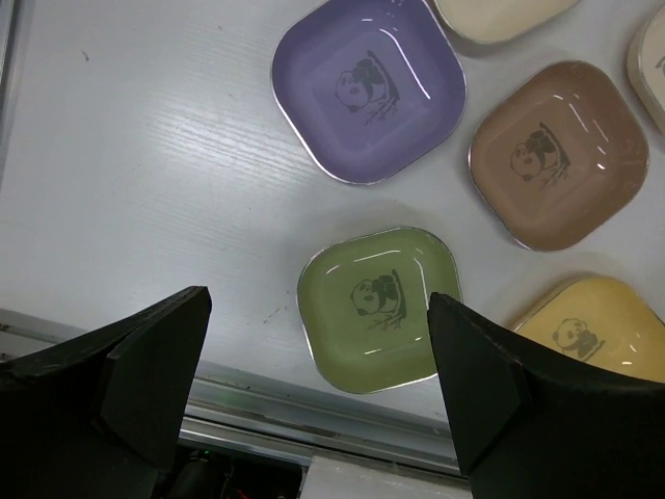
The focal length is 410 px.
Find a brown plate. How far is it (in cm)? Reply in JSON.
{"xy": [559, 155], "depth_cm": 38.0}
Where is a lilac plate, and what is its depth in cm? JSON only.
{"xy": [370, 85], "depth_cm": 36.0}
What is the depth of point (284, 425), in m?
0.421
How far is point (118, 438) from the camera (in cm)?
8.9
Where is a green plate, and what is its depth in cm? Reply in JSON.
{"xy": [366, 288], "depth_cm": 38.9}
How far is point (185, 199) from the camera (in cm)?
36.7
